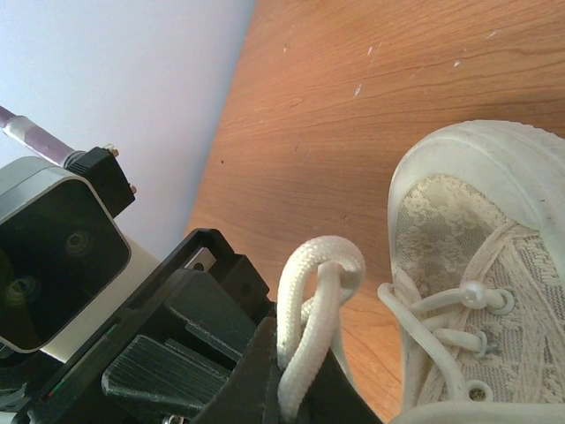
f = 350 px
<question>Checking: how far is the sneaker at 475,296 from my camera right now?</question>
<answer>I'd say 0.120 m.</answer>
<question>How far sideways must you move the gripper to be aligned with the sneaker at 475,296?</question>
<answer>Best guess: 0.066 m right.</answer>
